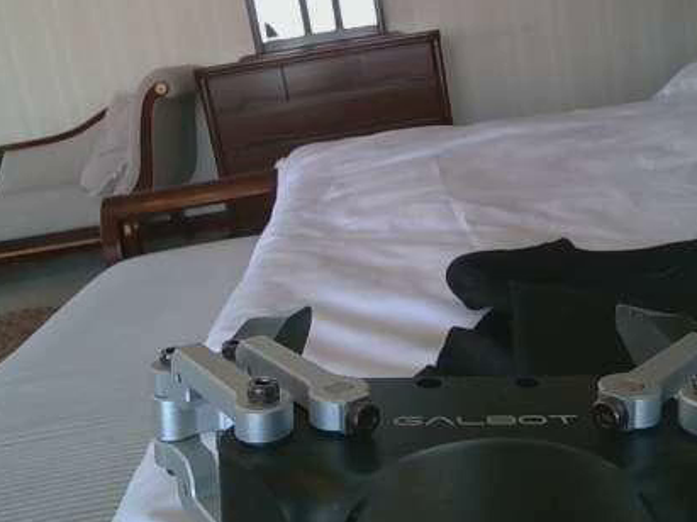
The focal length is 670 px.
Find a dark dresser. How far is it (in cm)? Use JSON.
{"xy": [273, 102], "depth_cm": 312.2}
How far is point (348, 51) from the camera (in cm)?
312.4
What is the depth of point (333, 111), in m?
3.155
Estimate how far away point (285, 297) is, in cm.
72.0
